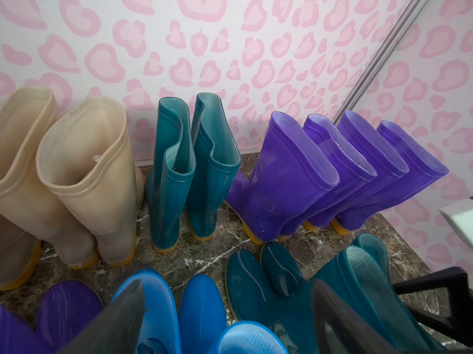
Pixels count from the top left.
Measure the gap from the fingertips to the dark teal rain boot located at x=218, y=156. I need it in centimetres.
~18.9 cm
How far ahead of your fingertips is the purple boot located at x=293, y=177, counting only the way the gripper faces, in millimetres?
~236 mm
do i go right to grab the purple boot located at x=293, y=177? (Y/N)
Y
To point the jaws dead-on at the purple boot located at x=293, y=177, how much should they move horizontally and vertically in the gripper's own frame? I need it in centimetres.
right: 11.3 cm; down: 6.3 cm
